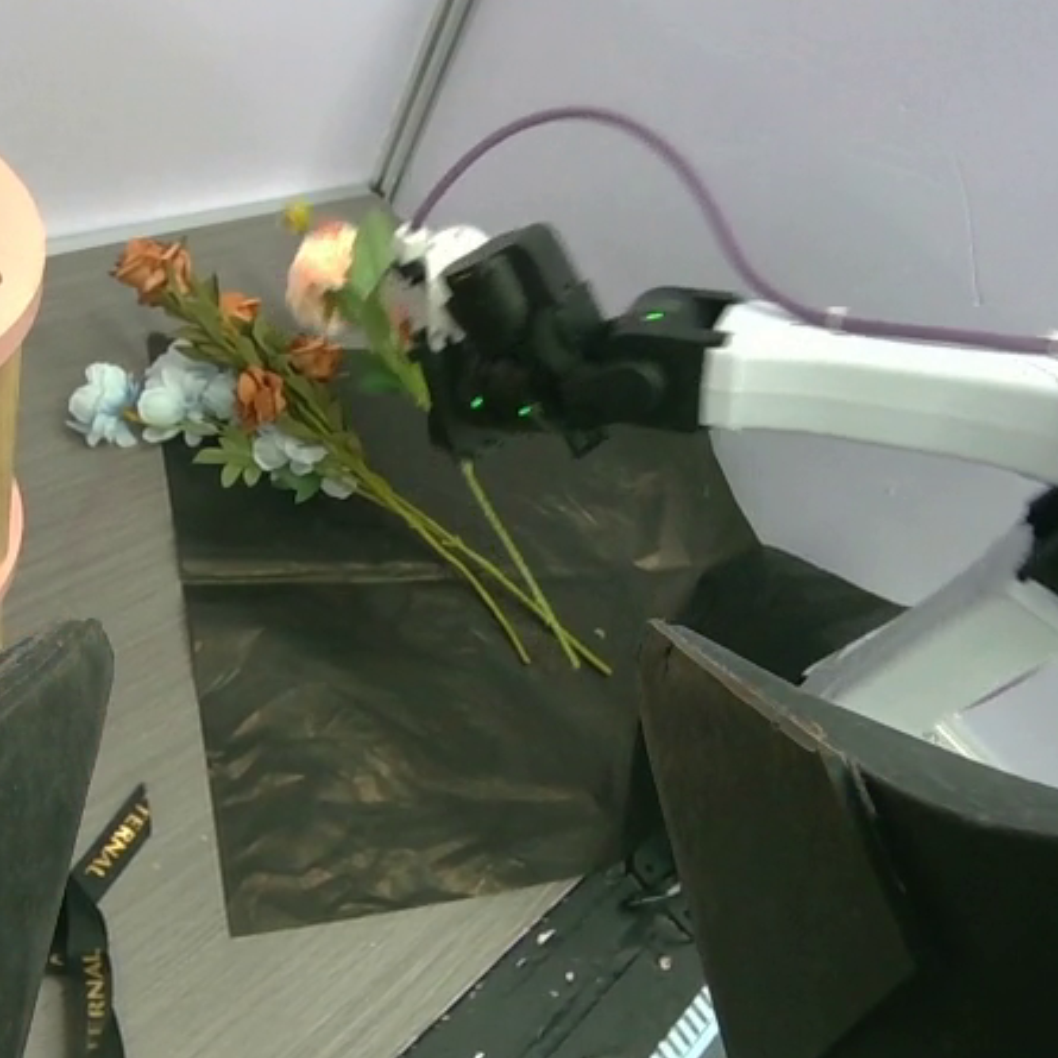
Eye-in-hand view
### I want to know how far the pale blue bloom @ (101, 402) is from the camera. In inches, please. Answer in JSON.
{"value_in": 28.5}

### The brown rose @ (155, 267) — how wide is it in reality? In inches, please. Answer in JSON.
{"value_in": 2.0}

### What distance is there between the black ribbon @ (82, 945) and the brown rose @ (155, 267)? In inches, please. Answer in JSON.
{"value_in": 18.4}

